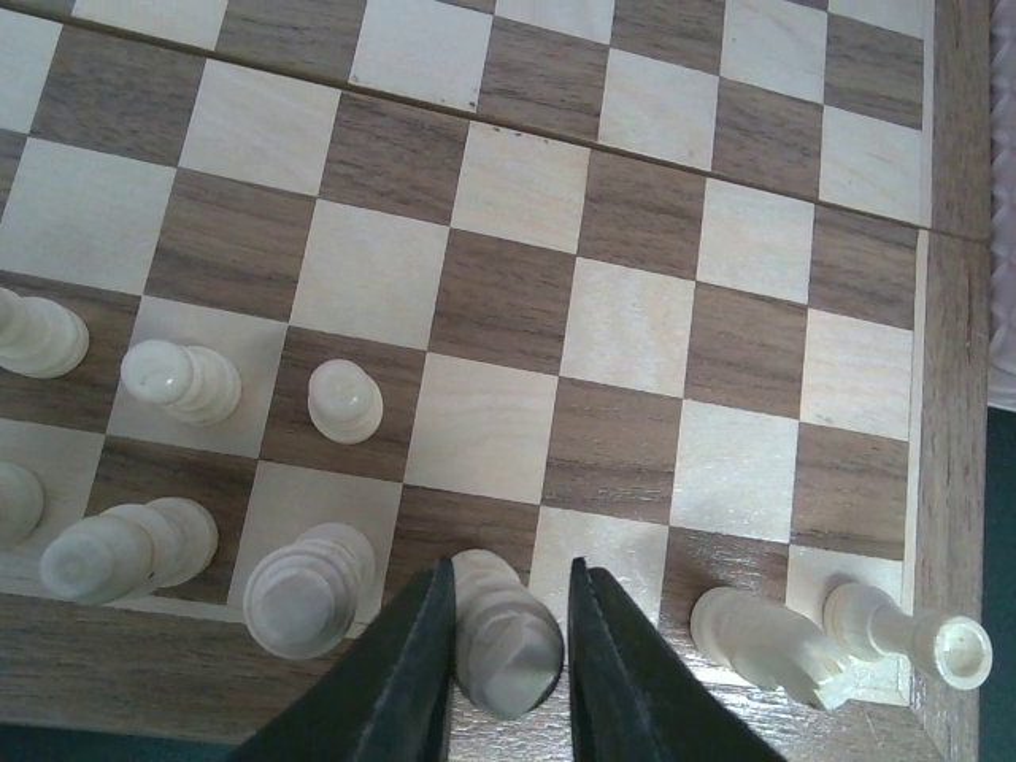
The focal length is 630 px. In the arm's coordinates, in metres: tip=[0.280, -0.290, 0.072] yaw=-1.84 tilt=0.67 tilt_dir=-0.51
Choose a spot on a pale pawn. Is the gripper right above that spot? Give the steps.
Pale pawn: pixel (43, 340)
Spot straight below the gripper: (515, 600)
Error right in the picture ≈ -0.086 m
Error up in the picture ≈ 0.045 m
Picture right, in the arm's axes = (cos(yaw), sin(yaw)) = (cos(-1.84), sin(-1.84)) = (-0.266, -0.964)
Picture up, in the arm's axes = (-sin(yaw), cos(yaw)) = (0.964, -0.266)
Move = error right × picture right + error up × picture up = -0.086 × (-0.266, -0.964) + 0.045 × (0.964, -0.266) = (0.066, 0.071) m
Goal = tip + move = (0.280, -0.290) + (0.066, 0.071) = (0.346, -0.219) m
Length of the move = √(0.066² + 0.071²) = 0.097 m
Lined up (within 0.02 m)? 0.097 ≥ 0.02, so no
